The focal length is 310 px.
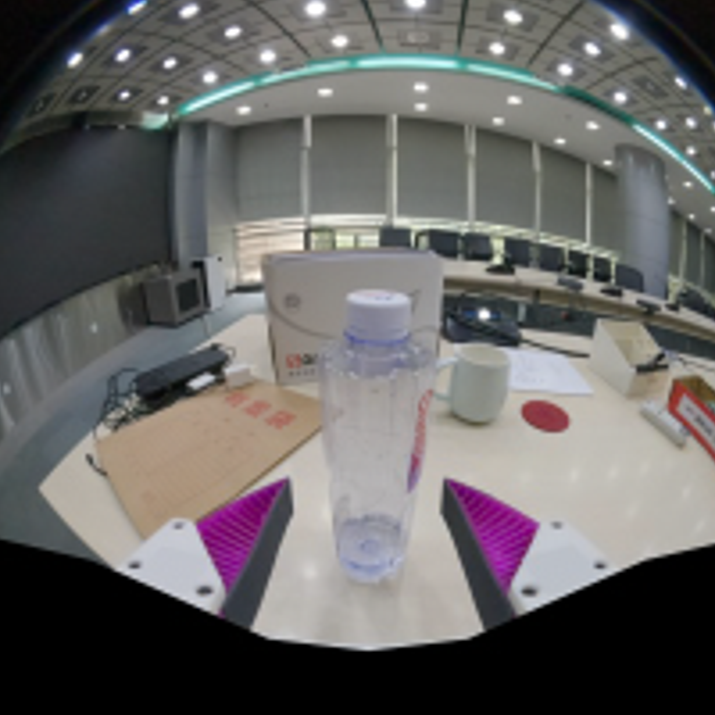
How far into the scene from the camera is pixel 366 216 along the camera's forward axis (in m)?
4.836

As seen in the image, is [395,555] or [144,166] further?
[144,166]

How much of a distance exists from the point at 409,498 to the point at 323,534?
14.1 centimetres

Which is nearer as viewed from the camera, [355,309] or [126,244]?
[355,309]

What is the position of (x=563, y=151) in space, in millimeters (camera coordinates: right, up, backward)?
(3931, 4080, -3981)

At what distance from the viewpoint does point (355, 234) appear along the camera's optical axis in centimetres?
491.1

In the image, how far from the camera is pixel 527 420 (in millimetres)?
435

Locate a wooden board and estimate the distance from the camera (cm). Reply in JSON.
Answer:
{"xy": [205, 437], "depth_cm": 40.1}

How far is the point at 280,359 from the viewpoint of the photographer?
0.528 m

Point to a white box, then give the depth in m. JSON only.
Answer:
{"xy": [319, 312], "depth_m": 0.512}

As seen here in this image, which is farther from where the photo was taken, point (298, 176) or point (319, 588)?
point (298, 176)

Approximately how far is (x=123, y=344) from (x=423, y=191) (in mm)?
5041

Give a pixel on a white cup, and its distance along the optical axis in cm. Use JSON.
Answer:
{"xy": [477, 384], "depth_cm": 40.4}

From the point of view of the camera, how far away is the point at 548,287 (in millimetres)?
1663

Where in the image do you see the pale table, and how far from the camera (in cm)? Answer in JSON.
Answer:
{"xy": [595, 487], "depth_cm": 28.4}

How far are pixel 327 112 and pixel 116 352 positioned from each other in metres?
4.680

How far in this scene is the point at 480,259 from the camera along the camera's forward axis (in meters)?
4.766

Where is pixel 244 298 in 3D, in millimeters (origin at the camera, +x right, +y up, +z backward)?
(-1817, 955, -4752)

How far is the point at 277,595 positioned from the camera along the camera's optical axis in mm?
203

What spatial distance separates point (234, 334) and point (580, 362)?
91.1 centimetres

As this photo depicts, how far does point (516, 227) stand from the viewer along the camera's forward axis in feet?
15.698

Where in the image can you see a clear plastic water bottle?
(373, 427)
